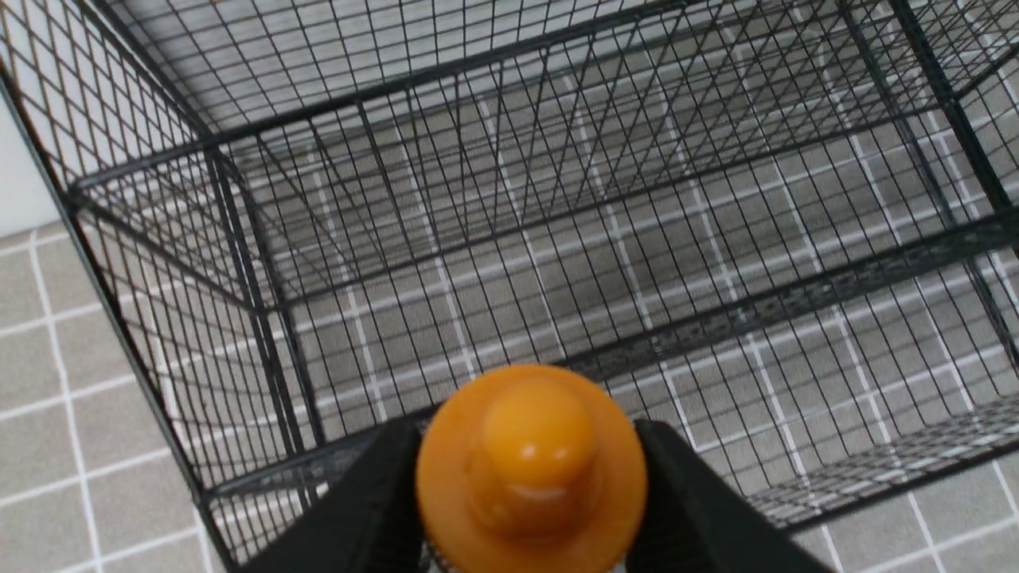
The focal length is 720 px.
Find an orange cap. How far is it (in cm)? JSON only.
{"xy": [532, 476], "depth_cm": 8.2}
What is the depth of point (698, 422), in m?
0.36
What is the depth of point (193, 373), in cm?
35.7
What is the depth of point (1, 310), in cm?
36.2
